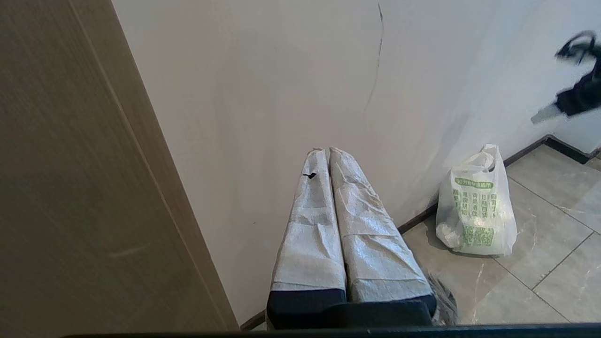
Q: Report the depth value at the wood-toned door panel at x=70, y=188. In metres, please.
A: Roughly 0.18 m from the viewpoint.
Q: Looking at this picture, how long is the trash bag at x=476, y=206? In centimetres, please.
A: It comes to about 33 cm.
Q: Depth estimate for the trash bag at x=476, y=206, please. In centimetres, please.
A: Estimated at 97 cm.
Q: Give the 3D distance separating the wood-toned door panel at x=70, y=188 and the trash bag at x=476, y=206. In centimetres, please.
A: About 106 cm.
